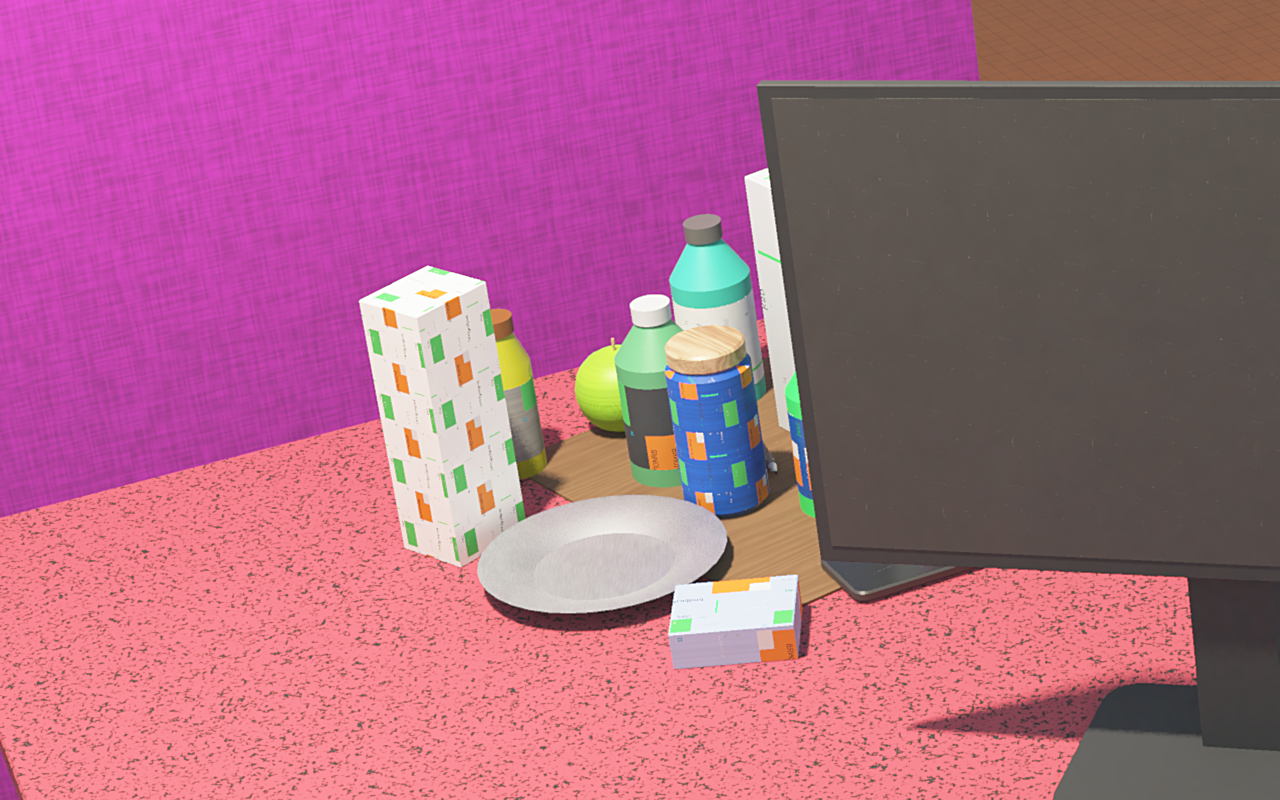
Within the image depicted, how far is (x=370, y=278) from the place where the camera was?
3.492 meters

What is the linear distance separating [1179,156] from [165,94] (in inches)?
45.70

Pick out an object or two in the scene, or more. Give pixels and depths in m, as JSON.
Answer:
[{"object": "box", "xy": [735, 622], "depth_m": 2.865}, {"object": "plate", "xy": [602, 553], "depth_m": 3.040}]

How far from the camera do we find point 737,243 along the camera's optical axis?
11.768ft

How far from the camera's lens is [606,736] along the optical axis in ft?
9.192

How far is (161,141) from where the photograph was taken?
3.389 metres

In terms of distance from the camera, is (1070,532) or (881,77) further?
(881,77)

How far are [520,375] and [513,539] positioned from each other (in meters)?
0.155

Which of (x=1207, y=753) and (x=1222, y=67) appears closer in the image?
(x=1207, y=753)

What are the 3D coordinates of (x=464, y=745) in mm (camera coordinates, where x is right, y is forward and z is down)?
(-121, 2818, 238)

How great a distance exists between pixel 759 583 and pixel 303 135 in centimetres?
72.2

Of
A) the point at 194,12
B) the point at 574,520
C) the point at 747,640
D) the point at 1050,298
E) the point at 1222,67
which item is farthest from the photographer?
the point at 1222,67

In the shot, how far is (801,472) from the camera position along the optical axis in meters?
3.045

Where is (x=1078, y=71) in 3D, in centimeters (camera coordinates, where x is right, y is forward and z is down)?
(63.2, 589.9, -47.3)

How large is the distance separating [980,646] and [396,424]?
49.2 centimetres

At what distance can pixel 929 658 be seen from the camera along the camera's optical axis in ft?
9.311

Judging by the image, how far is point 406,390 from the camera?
9.926 ft

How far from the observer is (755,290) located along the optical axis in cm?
360.9
